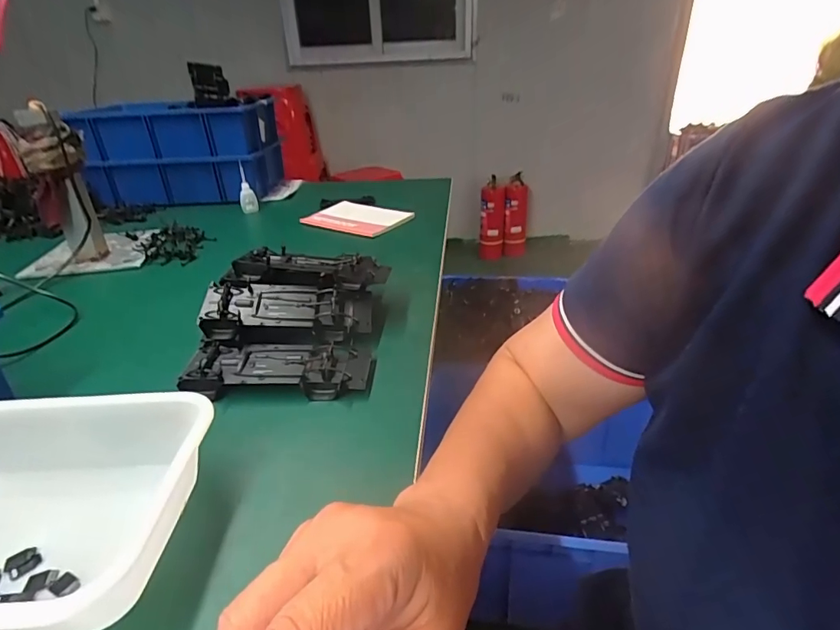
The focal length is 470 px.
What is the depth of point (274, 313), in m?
0.54
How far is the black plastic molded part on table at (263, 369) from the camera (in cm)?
50.8
